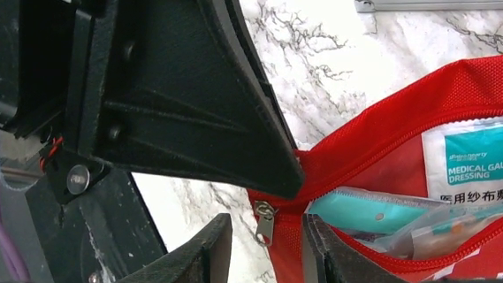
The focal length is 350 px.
Prompt: Looking at this frame, how far are the fingertips from the pouch at (373,153)? Answer in a sentence.
Response: The gap is 5.9 centimeters.

Prompt: Quick one: lateral offset from the jaws to the blue label at (485,155)? Answer in a sentence.
Response: I'd say 11.3 centimeters right.

Prompt: At what distance from the camera does the blue label at (485,155) appear? Answer in a sentence.
Response: Its depth is about 17.8 centimeters.

